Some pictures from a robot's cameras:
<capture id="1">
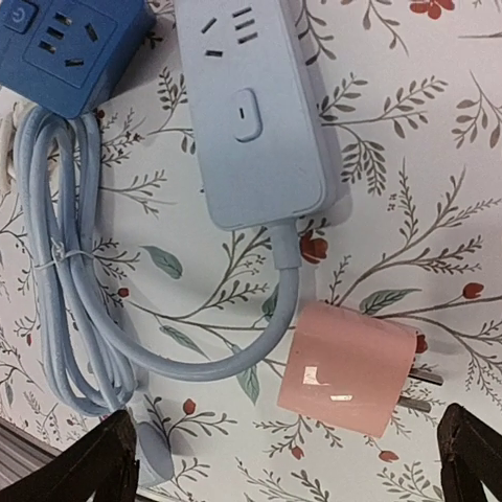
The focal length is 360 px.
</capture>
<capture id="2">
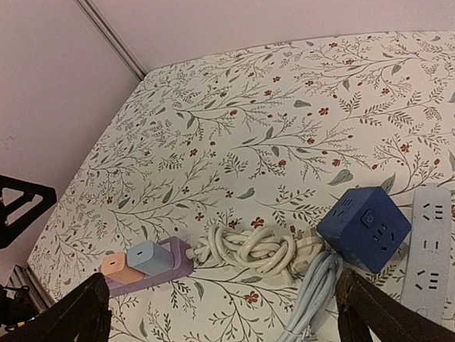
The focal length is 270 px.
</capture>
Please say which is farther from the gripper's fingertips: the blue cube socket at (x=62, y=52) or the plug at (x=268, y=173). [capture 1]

blue cube socket

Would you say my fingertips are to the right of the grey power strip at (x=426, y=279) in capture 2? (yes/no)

no

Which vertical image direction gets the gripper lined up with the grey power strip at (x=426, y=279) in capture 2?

down

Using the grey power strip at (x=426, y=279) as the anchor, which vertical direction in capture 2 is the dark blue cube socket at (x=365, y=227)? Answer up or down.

up

